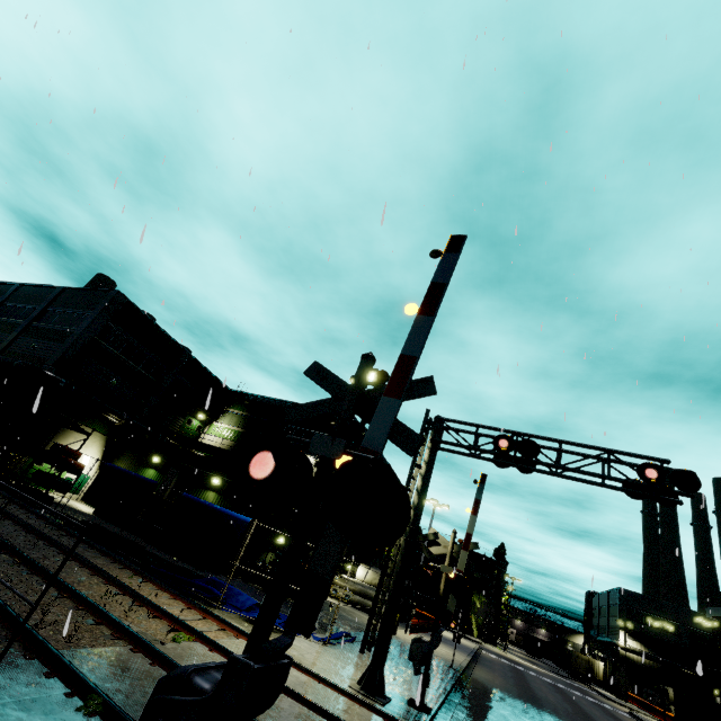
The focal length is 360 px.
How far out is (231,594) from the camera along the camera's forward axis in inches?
586

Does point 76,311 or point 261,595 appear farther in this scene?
point 76,311

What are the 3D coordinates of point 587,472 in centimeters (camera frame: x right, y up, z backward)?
(727, -359, -1154)

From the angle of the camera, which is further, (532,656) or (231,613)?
(532,656)

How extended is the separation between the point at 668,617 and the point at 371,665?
246 feet

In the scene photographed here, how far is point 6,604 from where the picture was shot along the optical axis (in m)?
6.55

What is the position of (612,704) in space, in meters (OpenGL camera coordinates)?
(29.01, -39.65, -41.53)

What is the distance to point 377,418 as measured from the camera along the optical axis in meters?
4.11

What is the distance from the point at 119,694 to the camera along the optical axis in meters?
5.66

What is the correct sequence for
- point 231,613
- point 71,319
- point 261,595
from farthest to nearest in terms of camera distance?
1. point 71,319
2. point 261,595
3. point 231,613

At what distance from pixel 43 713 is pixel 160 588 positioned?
8.82 metres

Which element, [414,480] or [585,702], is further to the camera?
[585,702]

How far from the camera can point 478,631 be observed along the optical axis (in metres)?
58.2

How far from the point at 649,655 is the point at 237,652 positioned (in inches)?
2964

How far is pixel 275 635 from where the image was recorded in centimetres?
1312

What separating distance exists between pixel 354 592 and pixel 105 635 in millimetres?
30706

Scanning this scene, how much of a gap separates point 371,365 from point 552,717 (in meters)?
26.8

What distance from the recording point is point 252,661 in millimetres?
3029

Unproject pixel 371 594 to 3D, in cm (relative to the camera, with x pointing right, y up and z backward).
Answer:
(98, -2134, -3291)

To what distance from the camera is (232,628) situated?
36.1 feet

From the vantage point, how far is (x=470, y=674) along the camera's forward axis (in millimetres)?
22328

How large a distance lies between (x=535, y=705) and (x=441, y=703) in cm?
1404

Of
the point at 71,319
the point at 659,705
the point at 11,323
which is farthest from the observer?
the point at 659,705
